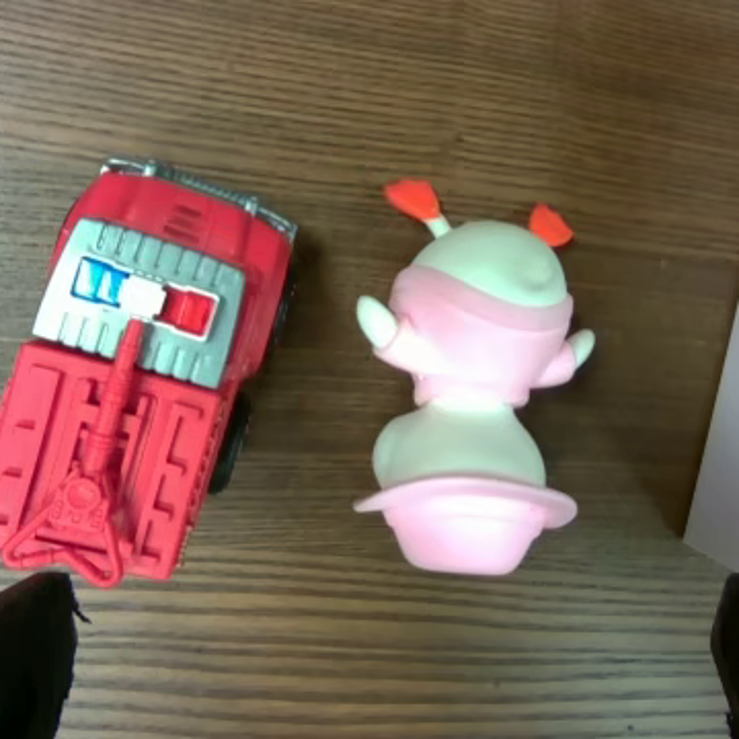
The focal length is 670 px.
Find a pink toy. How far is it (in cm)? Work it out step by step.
Pixel: (469, 329)
Edges: (449, 571), (487, 222)
Span in pixels = sqrt((487 - 449)**2 + (571 - 222)**2) = 351 px
Real span ~ 10.0 cm
Distance from the camera = focal length * real span / span in pixels = 670 * 10.0 / 351 = 19.1 cm
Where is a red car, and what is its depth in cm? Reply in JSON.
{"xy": [122, 417], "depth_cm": 14.5}
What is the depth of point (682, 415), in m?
0.252
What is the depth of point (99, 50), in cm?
19.7
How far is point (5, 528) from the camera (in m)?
0.144
